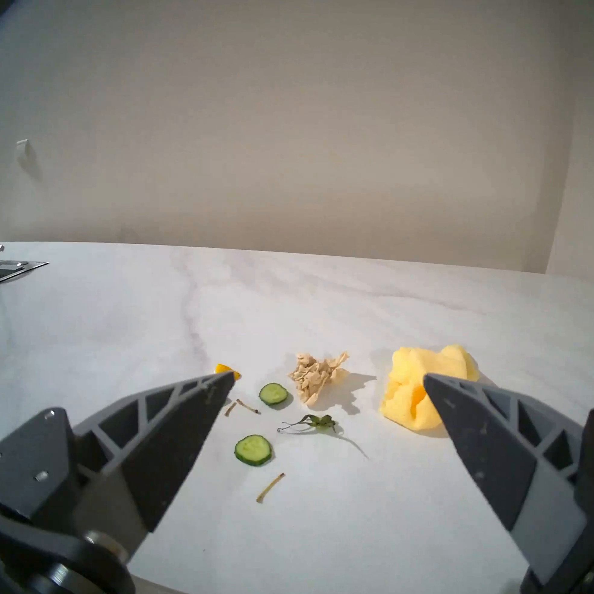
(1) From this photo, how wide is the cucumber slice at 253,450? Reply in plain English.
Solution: Something like 26 millimetres.
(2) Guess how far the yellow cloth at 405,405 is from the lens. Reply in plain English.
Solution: Around 269 millimetres.
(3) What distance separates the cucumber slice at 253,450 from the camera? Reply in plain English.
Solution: Roughly 225 millimetres.
